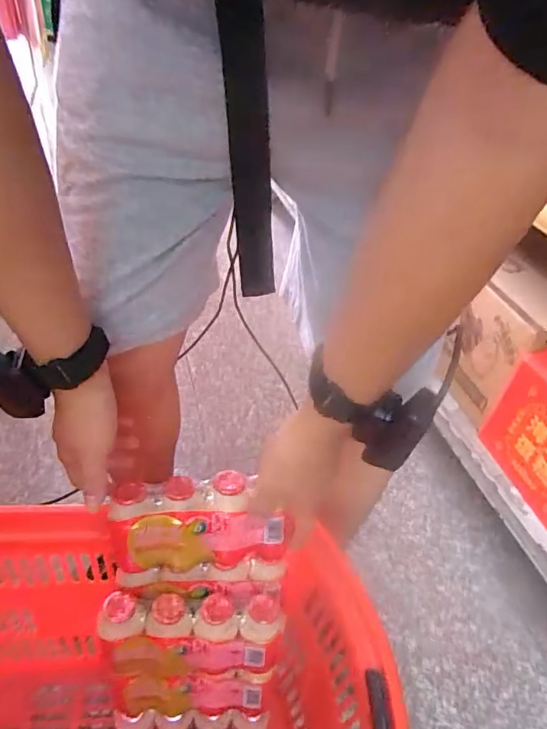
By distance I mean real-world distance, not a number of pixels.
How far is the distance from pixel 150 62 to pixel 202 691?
1.907 ft

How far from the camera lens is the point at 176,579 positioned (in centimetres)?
47.4

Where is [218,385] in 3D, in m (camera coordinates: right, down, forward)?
(-0.129, 0.053, 1.138)

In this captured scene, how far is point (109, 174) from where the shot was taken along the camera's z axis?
39.7 centimetres

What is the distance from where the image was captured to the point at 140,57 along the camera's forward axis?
0.377m

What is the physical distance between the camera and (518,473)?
2.666ft

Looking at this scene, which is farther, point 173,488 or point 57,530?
point 57,530

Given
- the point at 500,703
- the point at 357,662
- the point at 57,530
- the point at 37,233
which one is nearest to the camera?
the point at 37,233

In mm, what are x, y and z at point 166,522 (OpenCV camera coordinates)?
(-97, 144, 431)

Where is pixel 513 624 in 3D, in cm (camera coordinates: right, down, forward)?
(39.5, 42.9, 78.4)

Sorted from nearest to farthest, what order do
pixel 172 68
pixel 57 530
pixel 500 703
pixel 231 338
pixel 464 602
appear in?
pixel 172 68 < pixel 57 530 < pixel 500 703 < pixel 464 602 < pixel 231 338

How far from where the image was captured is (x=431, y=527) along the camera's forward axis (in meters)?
0.905

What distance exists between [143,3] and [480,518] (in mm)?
931

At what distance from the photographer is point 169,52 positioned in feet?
1.231

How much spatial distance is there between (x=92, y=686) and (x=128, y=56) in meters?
0.710

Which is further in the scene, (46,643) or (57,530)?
(46,643)

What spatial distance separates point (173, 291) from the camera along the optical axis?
469 mm

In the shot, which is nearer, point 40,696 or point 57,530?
point 57,530

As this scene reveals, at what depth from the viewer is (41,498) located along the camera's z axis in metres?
0.861

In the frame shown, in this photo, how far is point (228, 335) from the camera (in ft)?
4.167

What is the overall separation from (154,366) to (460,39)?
382mm

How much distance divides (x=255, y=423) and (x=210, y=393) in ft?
0.425

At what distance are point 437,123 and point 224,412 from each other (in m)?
0.887
